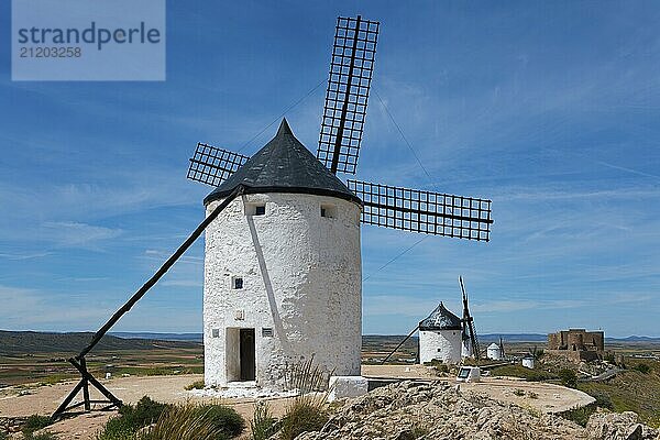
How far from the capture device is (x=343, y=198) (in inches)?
754

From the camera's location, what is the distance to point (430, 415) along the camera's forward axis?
10.7 m

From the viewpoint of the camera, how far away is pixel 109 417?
14188 mm

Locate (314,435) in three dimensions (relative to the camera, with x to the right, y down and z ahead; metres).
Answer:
(-0.24, 3.23, 10.57)

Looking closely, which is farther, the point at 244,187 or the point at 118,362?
the point at 118,362

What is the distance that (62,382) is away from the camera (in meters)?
24.8

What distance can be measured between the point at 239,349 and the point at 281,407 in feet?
14.0

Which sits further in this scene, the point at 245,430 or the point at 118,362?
the point at 118,362

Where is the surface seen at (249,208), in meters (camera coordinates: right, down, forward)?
(-2.13, -0.30, 18.53)

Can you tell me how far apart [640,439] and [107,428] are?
855 centimetres

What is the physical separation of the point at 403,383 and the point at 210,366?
7703 millimetres

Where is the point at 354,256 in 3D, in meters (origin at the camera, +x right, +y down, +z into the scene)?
(0.69, 1.02, 19.55)

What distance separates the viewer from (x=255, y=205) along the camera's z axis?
60.8 ft

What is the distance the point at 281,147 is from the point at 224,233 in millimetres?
3028

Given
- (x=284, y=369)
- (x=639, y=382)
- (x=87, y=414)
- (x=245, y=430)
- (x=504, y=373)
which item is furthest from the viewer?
(x=639, y=382)

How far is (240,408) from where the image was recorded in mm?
14984

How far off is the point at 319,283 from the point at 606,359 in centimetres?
4059

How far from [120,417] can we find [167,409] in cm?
122

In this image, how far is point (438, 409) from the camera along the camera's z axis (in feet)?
35.9

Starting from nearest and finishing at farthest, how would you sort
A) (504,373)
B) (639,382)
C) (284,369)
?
1. (284,369)
2. (504,373)
3. (639,382)

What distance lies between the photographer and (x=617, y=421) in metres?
10.1

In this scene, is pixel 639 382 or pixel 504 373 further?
pixel 639 382

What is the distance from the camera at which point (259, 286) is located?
18062 mm
